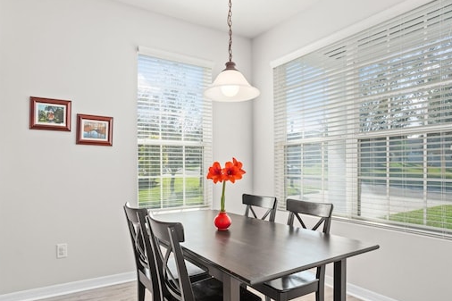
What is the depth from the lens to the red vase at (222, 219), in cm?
204.1
